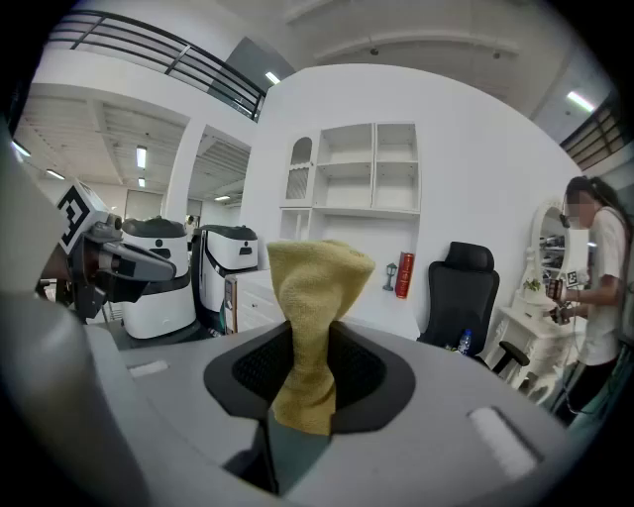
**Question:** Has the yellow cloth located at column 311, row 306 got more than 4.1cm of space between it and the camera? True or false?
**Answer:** True

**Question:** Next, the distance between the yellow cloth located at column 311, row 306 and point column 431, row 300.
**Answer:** 104.0cm

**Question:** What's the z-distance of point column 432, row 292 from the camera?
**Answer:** 78.1cm

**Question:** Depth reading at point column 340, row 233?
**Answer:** 119.8cm

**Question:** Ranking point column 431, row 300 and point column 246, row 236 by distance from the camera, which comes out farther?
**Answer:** Point column 246, row 236

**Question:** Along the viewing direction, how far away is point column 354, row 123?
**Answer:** 86.2cm

